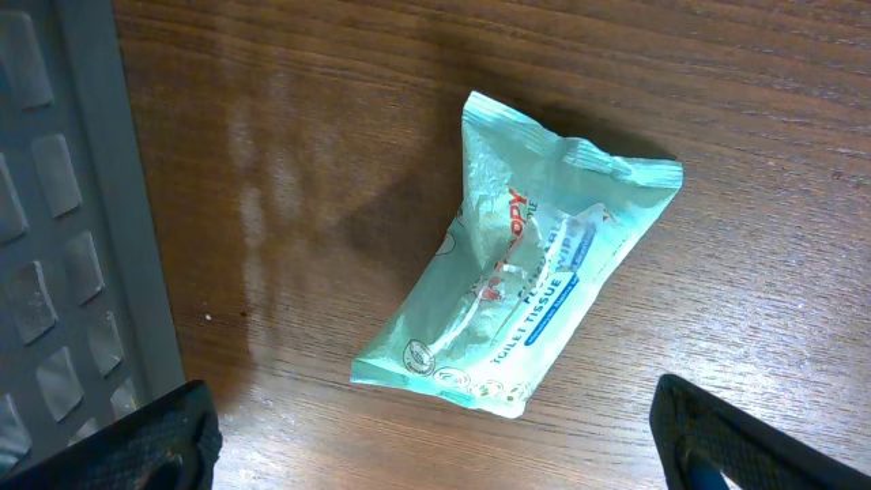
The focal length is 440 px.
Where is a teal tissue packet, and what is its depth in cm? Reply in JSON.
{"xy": [564, 202], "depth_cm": 14.5}
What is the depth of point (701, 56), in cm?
14.9
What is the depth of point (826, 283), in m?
0.174
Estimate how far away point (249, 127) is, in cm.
18.7
